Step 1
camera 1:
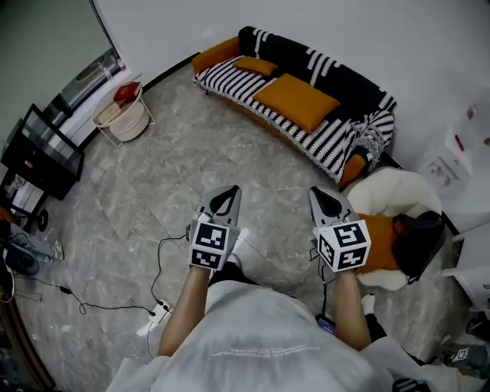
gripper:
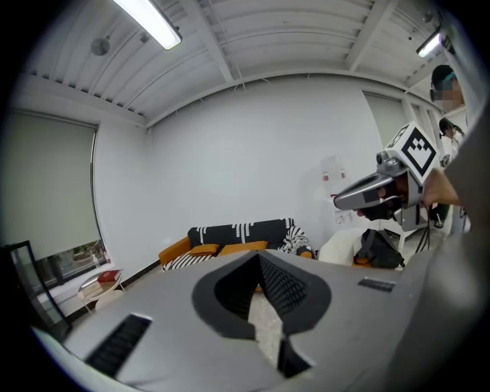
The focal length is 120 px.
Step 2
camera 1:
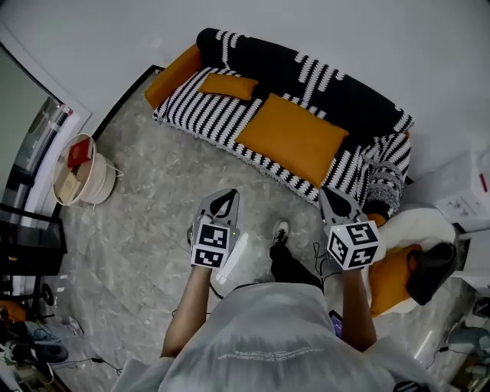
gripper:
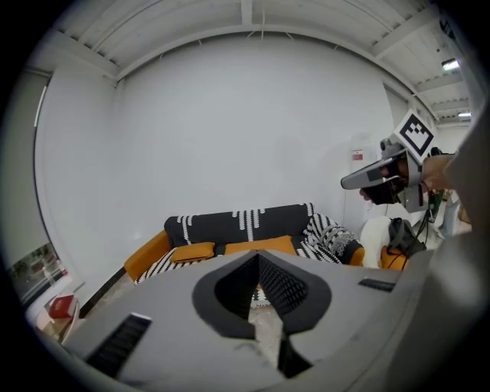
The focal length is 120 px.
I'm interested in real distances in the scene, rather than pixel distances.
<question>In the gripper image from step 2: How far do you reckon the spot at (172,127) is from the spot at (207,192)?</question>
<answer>0.74 metres</answer>
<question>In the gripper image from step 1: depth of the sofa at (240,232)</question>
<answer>1.41 metres</answer>
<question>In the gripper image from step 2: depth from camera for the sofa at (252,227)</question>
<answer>1.00 metres</answer>
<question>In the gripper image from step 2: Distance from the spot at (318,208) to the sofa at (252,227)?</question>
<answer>0.68 metres</answer>
